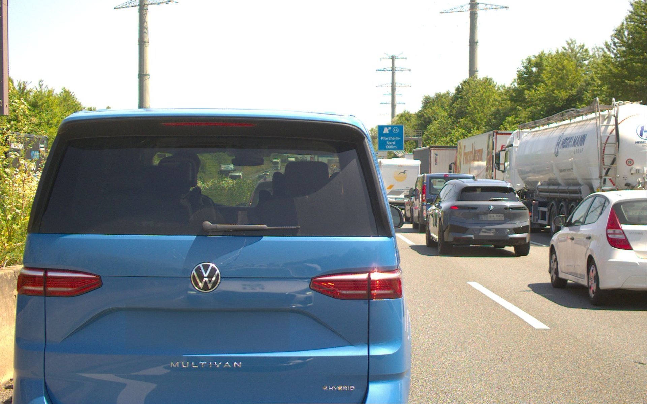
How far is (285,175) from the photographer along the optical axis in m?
5.09

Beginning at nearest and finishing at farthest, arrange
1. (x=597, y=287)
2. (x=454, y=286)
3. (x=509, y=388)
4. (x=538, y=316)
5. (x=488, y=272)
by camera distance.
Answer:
(x=509, y=388) → (x=538, y=316) → (x=597, y=287) → (x=454, y=286) → (x=488, y=272)

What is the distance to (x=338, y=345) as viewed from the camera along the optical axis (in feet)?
16.6

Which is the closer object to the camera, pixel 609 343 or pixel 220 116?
pixel 220 116

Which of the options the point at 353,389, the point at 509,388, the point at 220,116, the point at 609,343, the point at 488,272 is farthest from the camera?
the point at 488,272

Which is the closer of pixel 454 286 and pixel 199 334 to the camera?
pixel 199 334

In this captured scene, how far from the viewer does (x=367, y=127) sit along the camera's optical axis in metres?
5.52

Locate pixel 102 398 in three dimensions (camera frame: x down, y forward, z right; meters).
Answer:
(0.86, 5.00, -0.95)

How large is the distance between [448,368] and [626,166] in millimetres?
21279

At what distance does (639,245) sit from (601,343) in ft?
9.82

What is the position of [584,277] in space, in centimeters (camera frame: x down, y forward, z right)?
(108, 1585, 362)

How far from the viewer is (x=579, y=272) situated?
641 inches

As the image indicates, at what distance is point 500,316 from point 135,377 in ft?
29.7

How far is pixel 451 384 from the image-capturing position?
884cm

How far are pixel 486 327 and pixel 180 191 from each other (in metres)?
7.55

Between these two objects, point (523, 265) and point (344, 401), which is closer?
point (344, 401)

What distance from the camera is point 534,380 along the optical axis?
359 inches

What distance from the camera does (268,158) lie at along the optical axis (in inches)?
201

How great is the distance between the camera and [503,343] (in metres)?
11.1

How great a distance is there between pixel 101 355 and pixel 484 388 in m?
4.33

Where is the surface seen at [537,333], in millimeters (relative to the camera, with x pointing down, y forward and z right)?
(1403, 12066, 2256)

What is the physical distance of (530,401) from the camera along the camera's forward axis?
26.8ft

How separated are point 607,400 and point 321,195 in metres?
3.99
